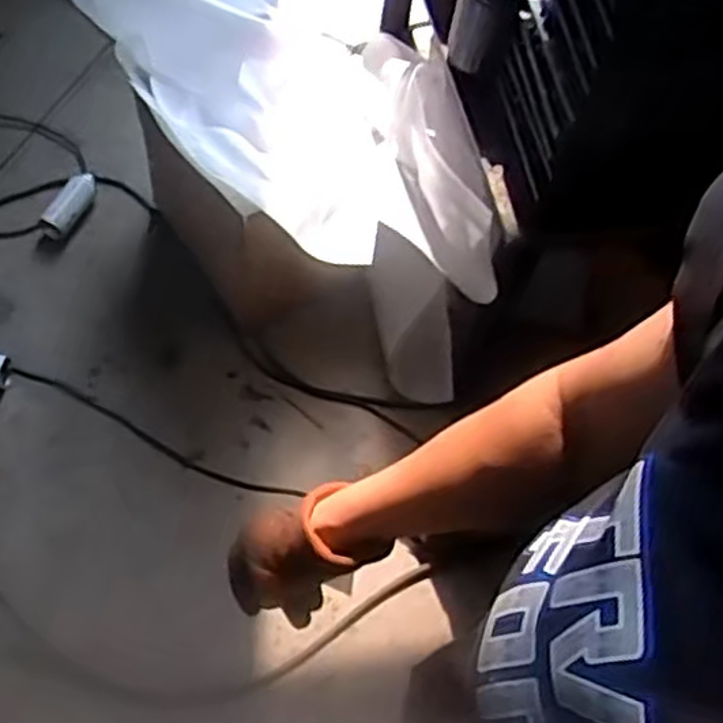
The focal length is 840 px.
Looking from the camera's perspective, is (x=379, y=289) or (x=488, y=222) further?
(x=379, y=289)

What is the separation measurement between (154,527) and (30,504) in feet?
0.723

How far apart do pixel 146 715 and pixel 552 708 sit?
1.085 m

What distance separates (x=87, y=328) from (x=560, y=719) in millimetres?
1431

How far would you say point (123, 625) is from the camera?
1.233 metres

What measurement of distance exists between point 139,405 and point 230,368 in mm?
180

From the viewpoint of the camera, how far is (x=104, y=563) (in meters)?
1.379

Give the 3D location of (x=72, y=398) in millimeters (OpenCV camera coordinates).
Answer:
(-529, 68, 1469)

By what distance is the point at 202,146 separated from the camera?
121.6 cm

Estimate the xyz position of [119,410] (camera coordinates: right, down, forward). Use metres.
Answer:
(-0.443, 0.090, 1.477)

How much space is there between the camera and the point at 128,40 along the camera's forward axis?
1397mm

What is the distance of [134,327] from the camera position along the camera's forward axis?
61.90 inches

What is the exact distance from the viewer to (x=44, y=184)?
1.711 meters

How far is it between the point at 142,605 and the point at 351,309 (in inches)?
22.74

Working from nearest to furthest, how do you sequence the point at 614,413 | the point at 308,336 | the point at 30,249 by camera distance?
1. the point at 614,413
2. the point at 308,336
3. the point at 30,249

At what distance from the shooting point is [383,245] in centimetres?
126.5

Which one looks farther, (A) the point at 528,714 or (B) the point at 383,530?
(B) the point at 383,530

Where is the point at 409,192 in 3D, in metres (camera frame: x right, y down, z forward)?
(0.064, -0.249, 1.286)

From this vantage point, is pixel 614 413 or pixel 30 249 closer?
pixel 614 413

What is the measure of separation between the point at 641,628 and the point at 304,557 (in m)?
0.357

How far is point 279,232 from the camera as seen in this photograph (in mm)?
1200

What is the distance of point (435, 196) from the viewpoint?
1233 millimetres

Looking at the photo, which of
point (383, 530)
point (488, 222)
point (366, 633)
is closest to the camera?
point (383, 530)
